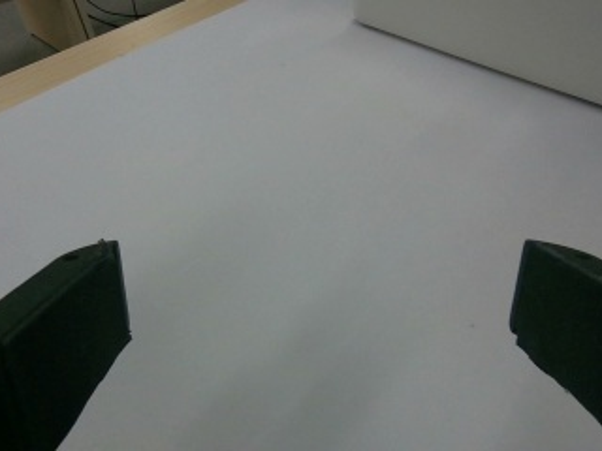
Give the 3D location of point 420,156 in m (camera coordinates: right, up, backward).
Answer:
(0.081, 0.047, -0.282)

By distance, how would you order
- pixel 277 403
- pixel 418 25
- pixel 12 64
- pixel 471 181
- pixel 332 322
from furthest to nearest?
pixel 12 64
pixel 418 25
pixel 471 181
pixel 332 322
pixel 277 403

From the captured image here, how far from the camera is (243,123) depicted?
302 millimetres

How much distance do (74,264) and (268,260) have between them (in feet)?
0.483

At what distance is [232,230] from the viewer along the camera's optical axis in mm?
235

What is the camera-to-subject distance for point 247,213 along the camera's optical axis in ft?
0.799

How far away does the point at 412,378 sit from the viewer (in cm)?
18.3

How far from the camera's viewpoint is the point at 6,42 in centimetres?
176.1

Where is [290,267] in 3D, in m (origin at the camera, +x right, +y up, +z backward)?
(-0.006, -0.023, -0.220)

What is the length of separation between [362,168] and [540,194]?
0.369ft

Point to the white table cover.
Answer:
[283,188]

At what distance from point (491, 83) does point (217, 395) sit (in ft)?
1.047

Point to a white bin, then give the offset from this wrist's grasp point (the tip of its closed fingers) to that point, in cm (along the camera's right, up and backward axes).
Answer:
(537,47), offset (17.2, 14.1, -20.0)

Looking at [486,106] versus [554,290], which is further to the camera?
[486,106]

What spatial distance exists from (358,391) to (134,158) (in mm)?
205

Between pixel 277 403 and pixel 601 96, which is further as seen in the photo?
pixel 601 96

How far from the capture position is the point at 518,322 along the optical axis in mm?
97

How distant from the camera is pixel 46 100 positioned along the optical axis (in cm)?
31.5

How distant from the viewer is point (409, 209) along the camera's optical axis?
0.820ft
